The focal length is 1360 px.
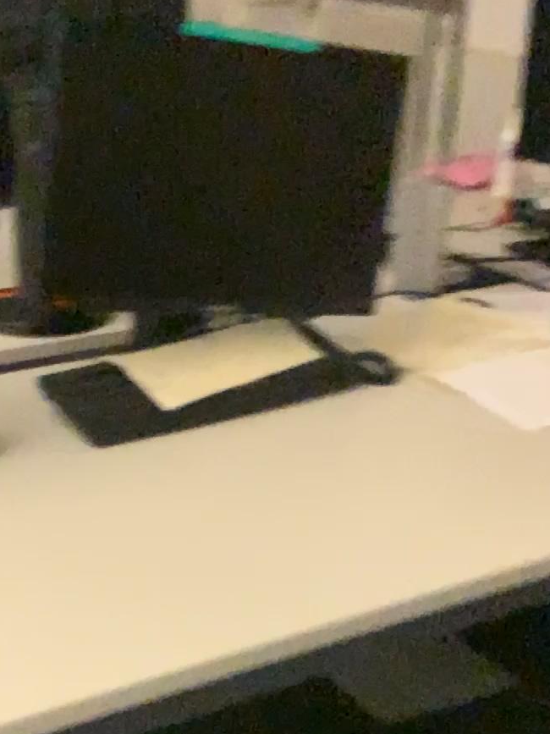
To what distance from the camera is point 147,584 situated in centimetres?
139

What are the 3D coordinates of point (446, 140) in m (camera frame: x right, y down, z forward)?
(0.30, -0.40, 2.48)

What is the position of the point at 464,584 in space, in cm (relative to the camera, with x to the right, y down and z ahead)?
(20, 23, 146)

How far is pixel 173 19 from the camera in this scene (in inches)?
76.2

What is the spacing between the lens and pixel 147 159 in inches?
68.6

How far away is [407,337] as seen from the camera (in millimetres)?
2148

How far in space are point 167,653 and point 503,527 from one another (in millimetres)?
472

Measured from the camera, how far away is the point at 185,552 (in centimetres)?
146

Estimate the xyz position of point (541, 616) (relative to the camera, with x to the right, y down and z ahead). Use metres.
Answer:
(0.46, 0.43, 2.36)

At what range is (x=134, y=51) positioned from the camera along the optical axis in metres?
1.71

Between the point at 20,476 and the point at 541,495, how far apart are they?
623mm

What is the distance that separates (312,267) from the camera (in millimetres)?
1929

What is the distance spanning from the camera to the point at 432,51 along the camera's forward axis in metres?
2.36

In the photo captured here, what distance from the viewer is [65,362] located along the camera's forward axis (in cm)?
177
